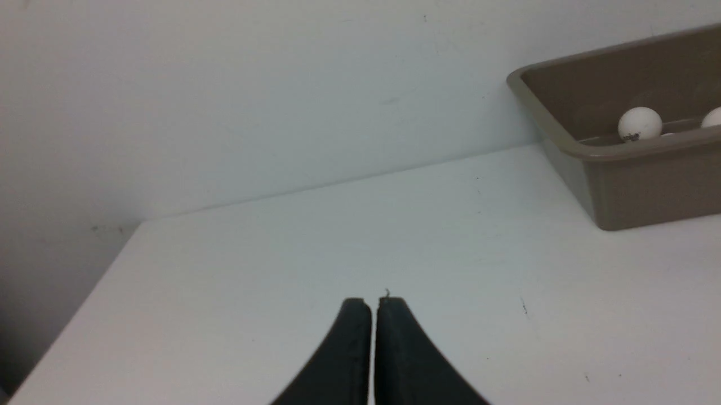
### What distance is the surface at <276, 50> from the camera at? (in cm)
Roughly 53.2 cm.

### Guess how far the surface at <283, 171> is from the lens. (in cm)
Roughly 60.4 cm.

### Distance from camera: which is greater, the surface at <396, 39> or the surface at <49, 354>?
The surface at <396, 39>.

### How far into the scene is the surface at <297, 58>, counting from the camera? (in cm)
Roughly 53.6 cm.

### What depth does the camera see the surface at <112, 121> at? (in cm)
Roughly 56.8 cm.

